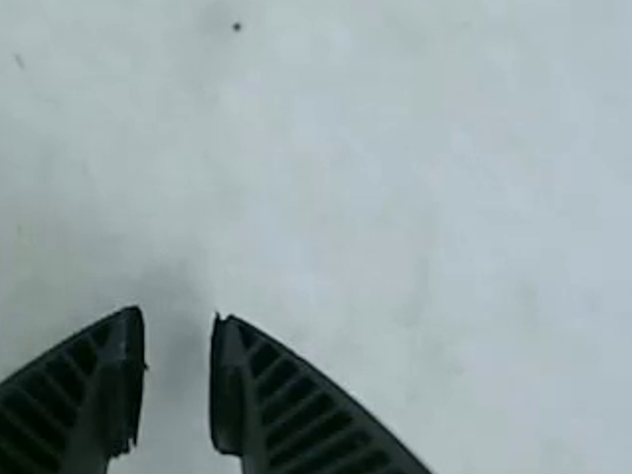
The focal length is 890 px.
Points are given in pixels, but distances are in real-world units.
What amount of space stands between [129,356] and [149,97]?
38 millimetres

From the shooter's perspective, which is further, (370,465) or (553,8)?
(553,8)

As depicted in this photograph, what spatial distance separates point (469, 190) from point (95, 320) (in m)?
0.061

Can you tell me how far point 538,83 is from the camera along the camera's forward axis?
0.460 ft

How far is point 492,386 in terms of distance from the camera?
14.9 centimetres

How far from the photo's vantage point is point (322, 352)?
0.141m

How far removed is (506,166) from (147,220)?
56 millimetres

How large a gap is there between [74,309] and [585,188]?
81 millimetres

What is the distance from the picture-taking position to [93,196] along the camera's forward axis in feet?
0.424

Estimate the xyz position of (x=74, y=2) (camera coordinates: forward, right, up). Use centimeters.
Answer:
(12.4, -3.4, 3.3)

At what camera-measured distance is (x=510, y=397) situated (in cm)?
15.0

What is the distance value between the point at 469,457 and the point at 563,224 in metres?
0.041

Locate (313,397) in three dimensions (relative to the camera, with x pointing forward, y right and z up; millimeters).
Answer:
(112, 0, -20)

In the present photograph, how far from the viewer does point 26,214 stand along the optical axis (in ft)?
0.419

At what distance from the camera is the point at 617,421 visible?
0.154 meters

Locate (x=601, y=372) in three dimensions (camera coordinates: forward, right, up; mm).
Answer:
(152, 46, -22)

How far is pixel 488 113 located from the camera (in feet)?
0.459

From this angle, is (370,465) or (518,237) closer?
(370,465)

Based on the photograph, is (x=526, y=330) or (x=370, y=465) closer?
(x=370, y=465)

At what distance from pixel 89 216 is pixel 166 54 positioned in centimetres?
2.6

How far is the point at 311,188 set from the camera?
0.136 m
